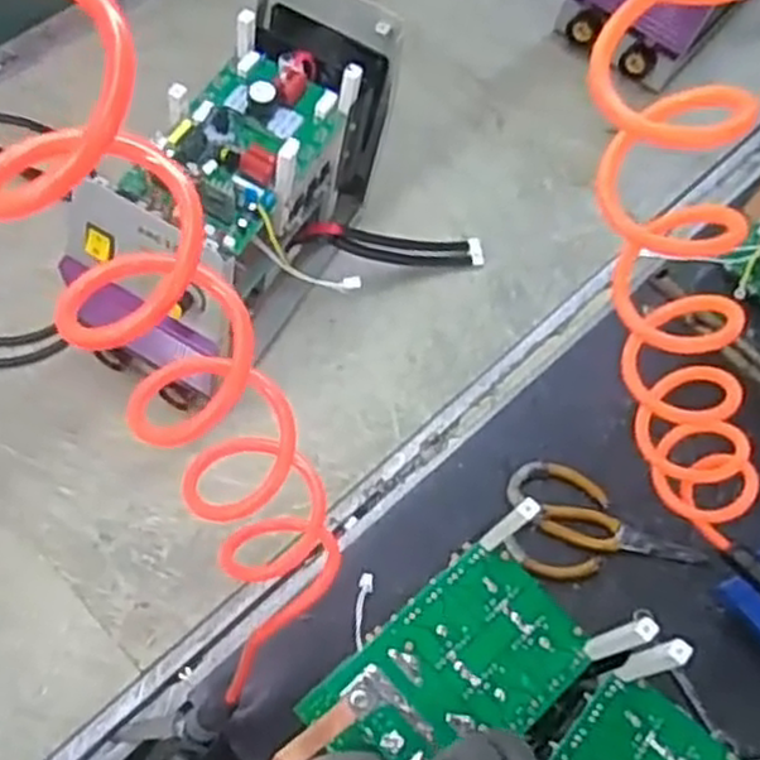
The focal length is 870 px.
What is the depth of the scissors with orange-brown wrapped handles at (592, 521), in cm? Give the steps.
Endpoints: (533, 460), (690, 565)
True size ~ 17.0 cm
Size in pixels = sqrt((690 - 533)**2 + (565 - 460)**2) = 189 px
Depth = focal length * true size / size in pixels = 870 * 17.0 / 189 = 78.3 cm
